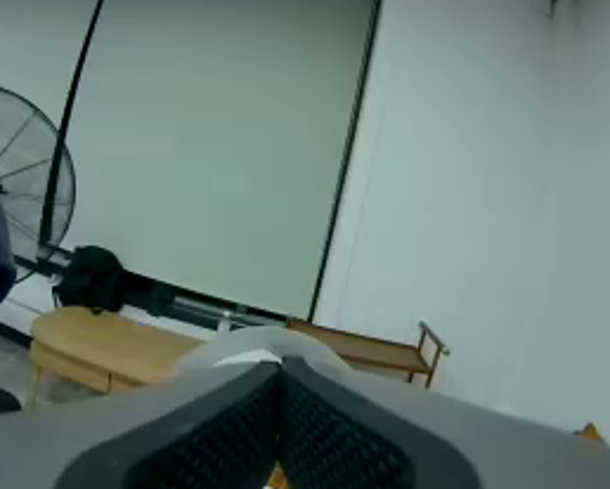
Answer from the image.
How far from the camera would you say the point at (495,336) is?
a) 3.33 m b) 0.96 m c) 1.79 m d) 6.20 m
c) 1.79 m

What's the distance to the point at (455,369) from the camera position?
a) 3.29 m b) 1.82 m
b) 1.82 m

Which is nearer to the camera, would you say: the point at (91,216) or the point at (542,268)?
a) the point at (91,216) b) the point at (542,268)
b) the point at (542,268)

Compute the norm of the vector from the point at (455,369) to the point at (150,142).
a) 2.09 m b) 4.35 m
a) 2.09 m

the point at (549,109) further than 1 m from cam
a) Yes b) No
a) Yes

